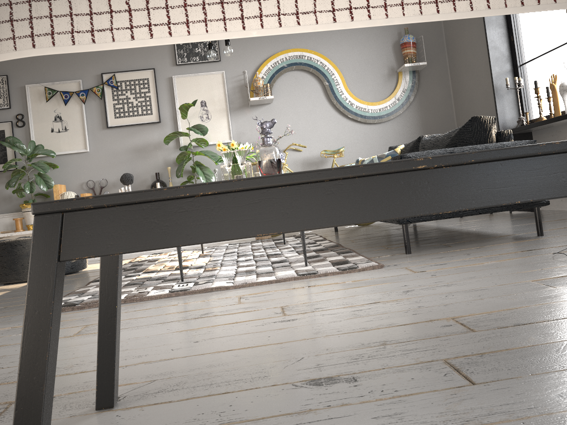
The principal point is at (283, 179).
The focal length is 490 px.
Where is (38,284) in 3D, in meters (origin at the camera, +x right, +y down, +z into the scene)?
(-0.35, 0.15, 0.71)

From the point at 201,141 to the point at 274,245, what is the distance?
1781 millimetres

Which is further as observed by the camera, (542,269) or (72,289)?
(72,289)

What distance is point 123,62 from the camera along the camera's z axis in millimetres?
5405

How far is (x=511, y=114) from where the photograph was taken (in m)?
4.72

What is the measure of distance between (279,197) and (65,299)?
86.7 inches

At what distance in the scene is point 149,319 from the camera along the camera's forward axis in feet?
6.42

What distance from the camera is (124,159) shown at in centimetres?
536

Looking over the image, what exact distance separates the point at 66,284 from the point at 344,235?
93.1 inches

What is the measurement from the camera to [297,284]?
7.60 ft

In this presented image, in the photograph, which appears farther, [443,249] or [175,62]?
[175,62]

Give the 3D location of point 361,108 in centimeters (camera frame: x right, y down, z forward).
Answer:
(88, -80, 556)

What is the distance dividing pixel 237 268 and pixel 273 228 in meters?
2.33

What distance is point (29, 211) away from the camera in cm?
493

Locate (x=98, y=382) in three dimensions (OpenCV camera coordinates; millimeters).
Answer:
(-407, 448, 1079)

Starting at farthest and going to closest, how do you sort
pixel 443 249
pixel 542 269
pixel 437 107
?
1. pixel 437 107
2. pixel 443 249
3. pixel 542 269

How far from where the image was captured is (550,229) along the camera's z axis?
3175mm

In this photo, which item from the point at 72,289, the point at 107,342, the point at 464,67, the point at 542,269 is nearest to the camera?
the point at 107,342

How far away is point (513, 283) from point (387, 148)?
3.88 metres

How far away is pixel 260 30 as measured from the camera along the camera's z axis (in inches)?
22.3

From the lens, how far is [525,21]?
15.8 ft

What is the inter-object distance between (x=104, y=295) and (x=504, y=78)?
4612 millimetres

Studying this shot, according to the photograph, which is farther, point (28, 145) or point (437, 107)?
point (437, 107)
